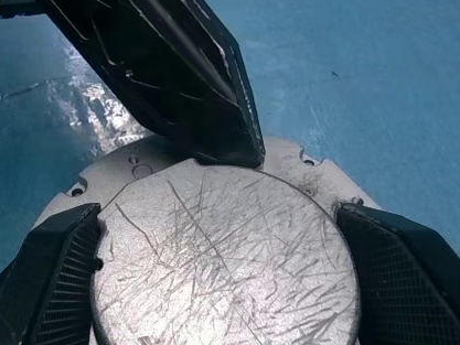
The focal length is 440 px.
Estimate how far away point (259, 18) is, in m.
0.21
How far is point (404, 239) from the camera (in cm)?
7.6
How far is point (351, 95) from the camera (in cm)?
18.7
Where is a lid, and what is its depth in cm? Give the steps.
Position in the image: (224, 291)
Opposite edges: (93, 278), (357, 317)
Size in pixels = sqrt((357 - 93)^2 + (317 - 278)^2) = 267 px
True size: about 5.0 cm
Depth = focal length * true size / size in pixels = 440 * 5.0 / 267 = 8.2 cm
